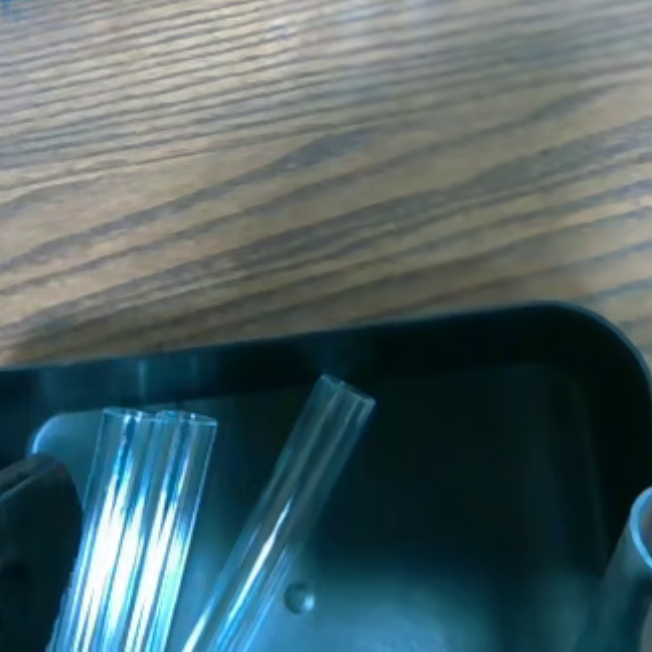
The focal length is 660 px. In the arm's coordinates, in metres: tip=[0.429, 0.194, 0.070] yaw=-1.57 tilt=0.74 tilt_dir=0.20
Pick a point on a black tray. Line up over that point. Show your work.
Black tray: at (414, 382)
Where the gripper would land: (445, 480)
Offset right in the image ≈ -0.009 m
Offset up in the image ≈ 0.026 m
Image right, in the arm's axes = (cos(yaw), sin(yaw)) = (cos(-1.57), sin(-1.57)) = (0.001, -1.000)
Image up, in the arm's axes = (-sin(yaw), cos(yaw)) = (1.000, 0.001)
Move = offset right × image right + offset up × image up = -0.009 × (0.001, -1.000) + 0.026 × (1.000, 0.001) = (0.026, 0.009) m
Target = tip + move = (0.429, 0.194) + (0.026, 0.009) = (0.455, 0.203) m
Distance to move = √(0.026² + 0.009²) = 0.028 m
Lined up before moving (within 0.02 m)? 0.028 ≥ 0.02, so no
